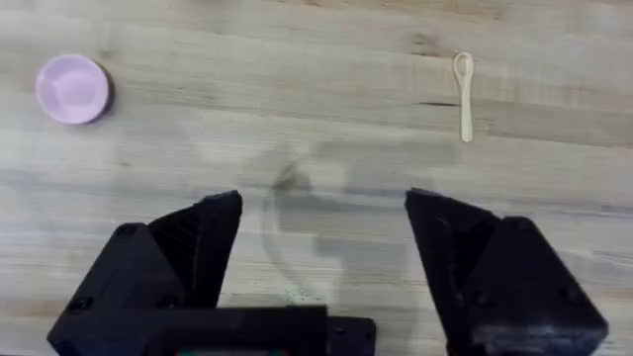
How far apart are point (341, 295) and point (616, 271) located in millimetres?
368

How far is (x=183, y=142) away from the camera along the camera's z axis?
0.433m

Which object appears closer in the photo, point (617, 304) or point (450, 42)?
point (450, 42)

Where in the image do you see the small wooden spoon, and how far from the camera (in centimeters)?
(463,94), 45.4 centimeters

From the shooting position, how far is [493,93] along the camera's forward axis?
457 mm

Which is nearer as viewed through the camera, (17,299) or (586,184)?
(17,299)

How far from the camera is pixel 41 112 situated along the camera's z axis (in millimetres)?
420

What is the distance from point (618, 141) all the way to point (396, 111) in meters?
0.299

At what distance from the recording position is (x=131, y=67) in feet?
1.396

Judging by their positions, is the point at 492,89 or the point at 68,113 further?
the point at 492,89

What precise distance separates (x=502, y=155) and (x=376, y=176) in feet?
0.543

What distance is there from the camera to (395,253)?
45.6 centimetres

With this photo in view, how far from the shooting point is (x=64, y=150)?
0.424 m

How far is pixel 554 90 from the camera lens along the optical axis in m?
0.463

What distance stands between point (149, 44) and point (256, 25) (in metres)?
0.128

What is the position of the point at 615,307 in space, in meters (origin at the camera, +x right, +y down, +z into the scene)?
(0.393, 0.179, 0.481)

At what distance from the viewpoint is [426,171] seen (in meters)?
0.455

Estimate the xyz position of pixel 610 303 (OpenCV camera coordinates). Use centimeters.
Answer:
(38.6, 17.4, 48.1)
